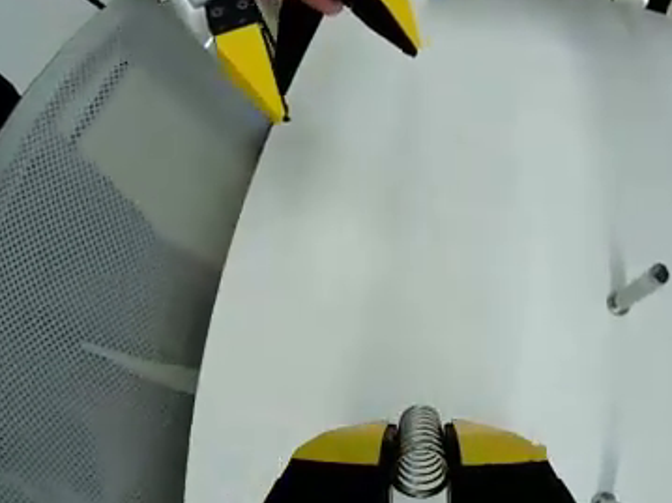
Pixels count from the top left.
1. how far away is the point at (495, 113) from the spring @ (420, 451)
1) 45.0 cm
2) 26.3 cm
2)
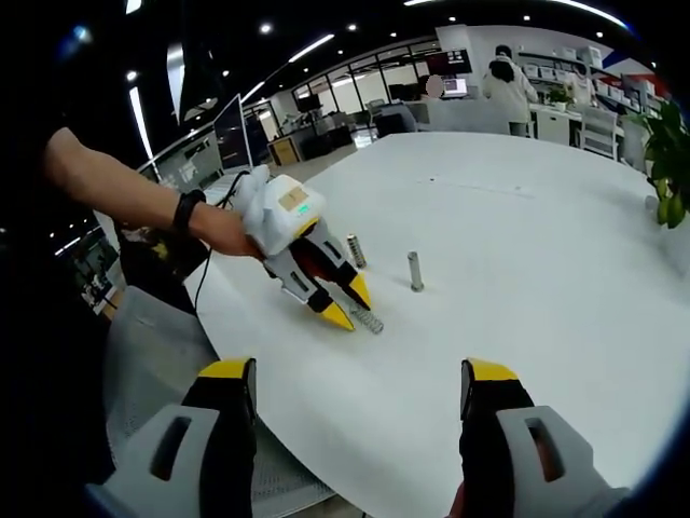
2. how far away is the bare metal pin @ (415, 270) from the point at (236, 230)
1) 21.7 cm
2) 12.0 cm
1)
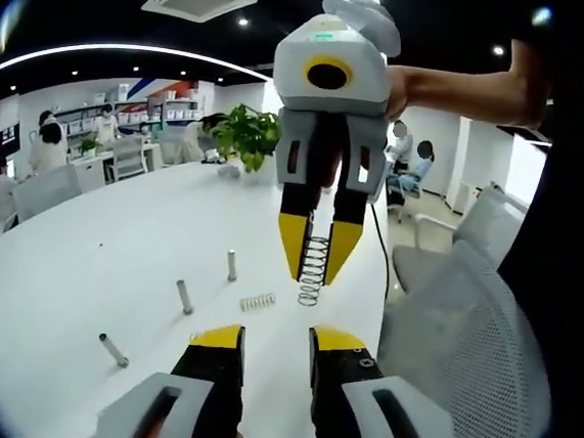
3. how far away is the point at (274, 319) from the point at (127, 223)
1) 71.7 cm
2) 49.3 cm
2)
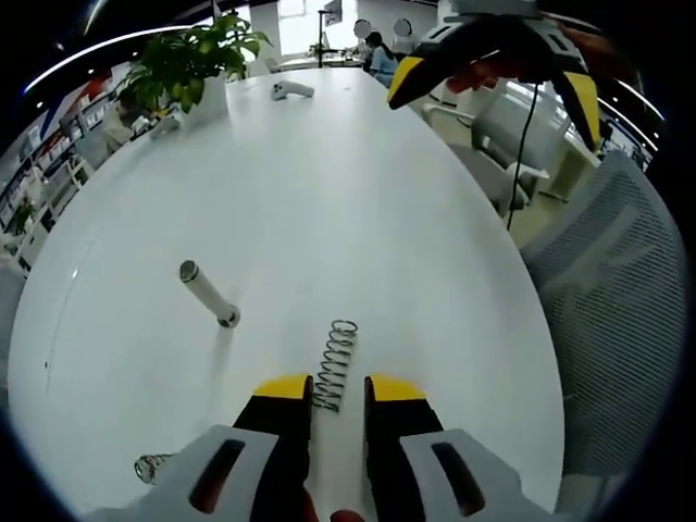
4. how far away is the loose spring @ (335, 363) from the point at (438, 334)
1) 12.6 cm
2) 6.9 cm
2)
